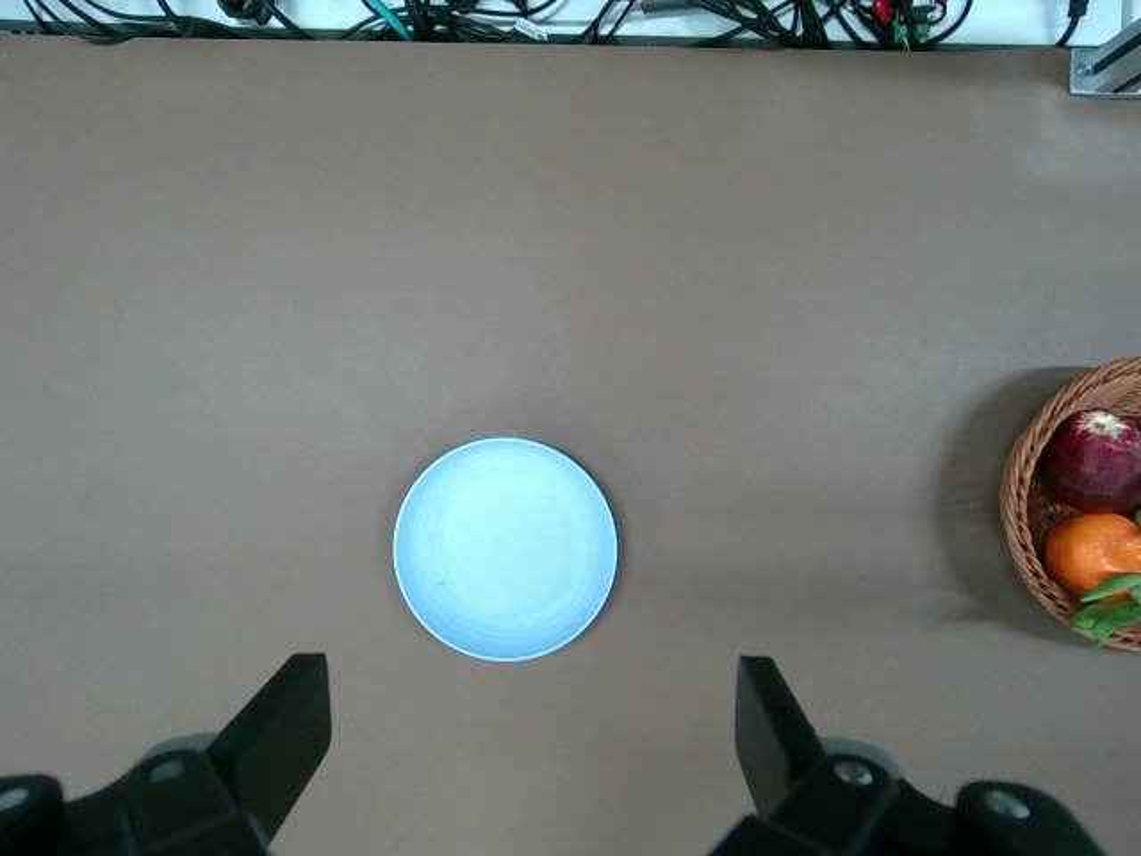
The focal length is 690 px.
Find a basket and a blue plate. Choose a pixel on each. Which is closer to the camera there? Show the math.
Basket: at (1111, 387), depth ≈ 56.6 cm
Blue plate: at (505, 544), depth ≈ 62.6 cm
Comparison: 56.6 < 62.6
Answer: basket
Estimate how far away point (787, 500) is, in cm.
62.9
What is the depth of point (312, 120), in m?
0.631
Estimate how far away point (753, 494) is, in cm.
62.9
